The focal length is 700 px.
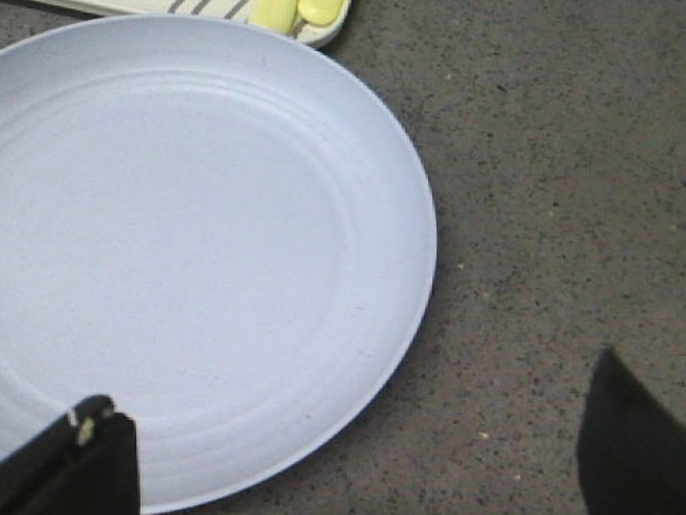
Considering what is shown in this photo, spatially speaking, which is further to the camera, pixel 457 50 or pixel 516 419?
pixel 457 50

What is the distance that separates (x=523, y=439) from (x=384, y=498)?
59mm

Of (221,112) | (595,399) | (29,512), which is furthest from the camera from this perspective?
(221,112)

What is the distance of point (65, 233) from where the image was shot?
0.989 ft

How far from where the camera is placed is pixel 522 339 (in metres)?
0.29

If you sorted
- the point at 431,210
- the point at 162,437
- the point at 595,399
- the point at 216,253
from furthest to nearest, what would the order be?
the point at 216,253, the point at 431,210, the point at 162,437, the point at 595,399

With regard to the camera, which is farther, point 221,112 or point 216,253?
point 221,112

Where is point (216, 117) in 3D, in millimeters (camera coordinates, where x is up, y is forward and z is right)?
(68, 339, -62)

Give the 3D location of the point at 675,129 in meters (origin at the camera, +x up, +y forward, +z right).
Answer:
(0.065, 0.357, 0.169)

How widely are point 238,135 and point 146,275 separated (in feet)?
0.28

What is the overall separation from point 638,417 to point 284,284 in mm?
210

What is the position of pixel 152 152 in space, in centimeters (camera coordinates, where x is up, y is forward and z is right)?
(4.9, 32.7, -8.9)

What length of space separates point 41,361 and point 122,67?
14.4cm

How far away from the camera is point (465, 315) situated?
295 millimetres

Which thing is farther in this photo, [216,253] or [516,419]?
[216,253]

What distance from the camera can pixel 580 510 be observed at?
25.8 cm

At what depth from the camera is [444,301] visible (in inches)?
11.75

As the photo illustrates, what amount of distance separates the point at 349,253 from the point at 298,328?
0.138 feet

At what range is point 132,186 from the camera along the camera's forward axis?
316 mm

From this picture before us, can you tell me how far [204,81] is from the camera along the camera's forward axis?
33.9 centimetres

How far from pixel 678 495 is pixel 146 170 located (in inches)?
10.93

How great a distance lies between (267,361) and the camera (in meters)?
0.28

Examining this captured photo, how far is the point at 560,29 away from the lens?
0.39 meters
